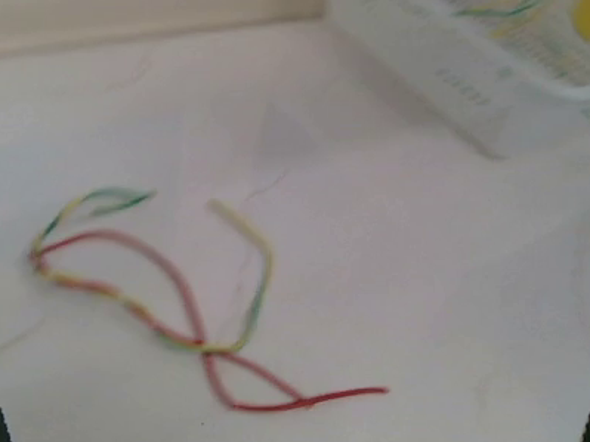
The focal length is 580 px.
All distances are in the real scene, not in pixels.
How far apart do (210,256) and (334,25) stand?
1.230 ft

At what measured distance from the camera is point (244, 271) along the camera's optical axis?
39.0cm

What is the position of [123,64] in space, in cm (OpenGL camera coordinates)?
(-15.8, 14.4, -52.9)

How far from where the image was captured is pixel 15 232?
0.371 m

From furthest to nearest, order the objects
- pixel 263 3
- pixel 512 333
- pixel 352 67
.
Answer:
1. pixel 263 3
2. pixel 352 67
3. pixel 512 333

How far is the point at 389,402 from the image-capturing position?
34.5cm

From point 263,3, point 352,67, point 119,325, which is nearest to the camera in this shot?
point 119,325

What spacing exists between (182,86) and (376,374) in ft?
1.027

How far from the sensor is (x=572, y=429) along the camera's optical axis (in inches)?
14.14

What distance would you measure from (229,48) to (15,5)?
0.659 feet

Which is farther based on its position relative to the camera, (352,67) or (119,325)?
(352,67)

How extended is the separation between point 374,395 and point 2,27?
0.447 metres

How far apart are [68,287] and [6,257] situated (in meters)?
0.045

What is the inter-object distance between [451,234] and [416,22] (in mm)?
209

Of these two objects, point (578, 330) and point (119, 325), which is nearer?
point (119, 325)

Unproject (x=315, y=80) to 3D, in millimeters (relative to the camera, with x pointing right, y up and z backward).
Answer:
(20, 141, -583)

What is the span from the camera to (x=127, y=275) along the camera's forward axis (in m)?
0.366

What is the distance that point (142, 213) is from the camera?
40.7 cm

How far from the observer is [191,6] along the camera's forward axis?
0.612 m

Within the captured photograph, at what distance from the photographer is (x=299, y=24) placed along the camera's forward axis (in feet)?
2.169

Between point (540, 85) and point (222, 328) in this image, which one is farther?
point (540, 85)

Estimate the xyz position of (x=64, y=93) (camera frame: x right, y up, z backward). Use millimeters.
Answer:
(-193, 107, -481)

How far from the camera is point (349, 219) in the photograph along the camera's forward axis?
449 millimetres
